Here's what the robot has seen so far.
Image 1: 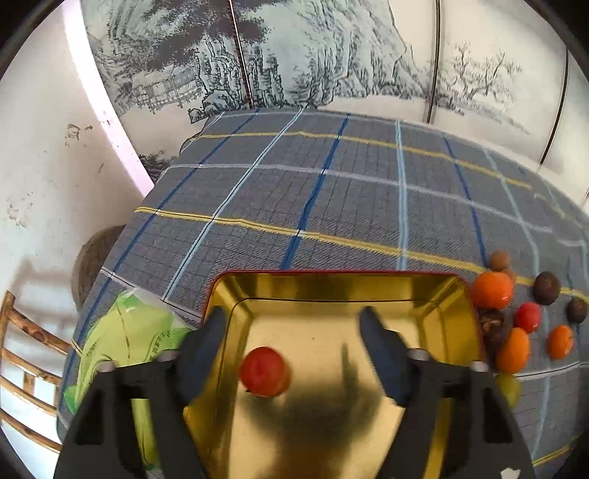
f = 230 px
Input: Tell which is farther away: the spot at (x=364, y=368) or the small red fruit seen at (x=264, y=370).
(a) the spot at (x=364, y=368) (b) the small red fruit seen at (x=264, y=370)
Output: a
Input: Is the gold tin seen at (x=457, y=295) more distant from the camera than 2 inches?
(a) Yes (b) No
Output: a
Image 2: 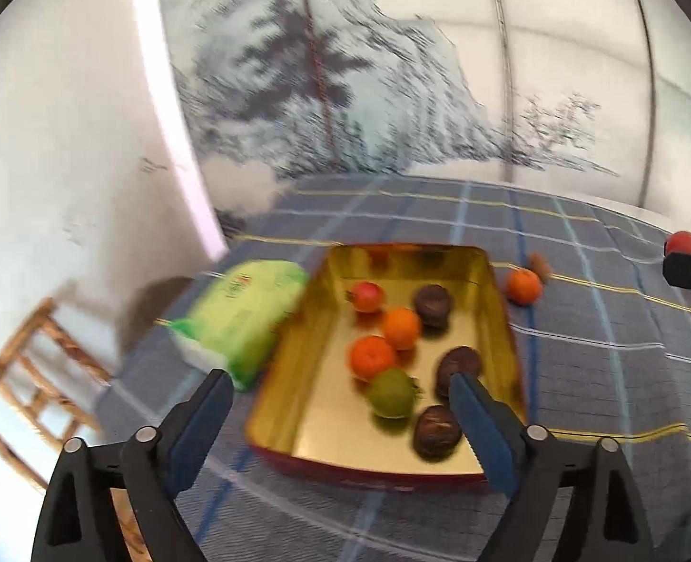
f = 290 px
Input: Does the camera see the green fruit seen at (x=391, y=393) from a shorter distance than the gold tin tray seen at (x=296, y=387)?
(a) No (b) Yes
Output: b
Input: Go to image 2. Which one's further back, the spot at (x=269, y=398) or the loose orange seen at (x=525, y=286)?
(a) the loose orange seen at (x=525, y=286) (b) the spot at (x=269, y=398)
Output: a
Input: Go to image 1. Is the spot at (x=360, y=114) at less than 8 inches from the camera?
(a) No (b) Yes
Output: a
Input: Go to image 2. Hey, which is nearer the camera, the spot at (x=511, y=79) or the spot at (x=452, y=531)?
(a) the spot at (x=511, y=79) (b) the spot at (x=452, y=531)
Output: b
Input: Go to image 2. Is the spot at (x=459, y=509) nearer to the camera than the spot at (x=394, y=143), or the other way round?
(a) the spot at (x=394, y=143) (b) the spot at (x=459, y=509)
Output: b
